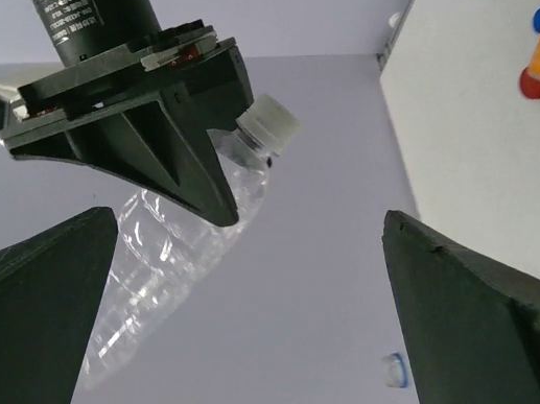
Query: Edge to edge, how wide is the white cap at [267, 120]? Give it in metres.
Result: Approximately 0.029 m.
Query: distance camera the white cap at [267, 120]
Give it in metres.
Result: Approximately 0.244 m.
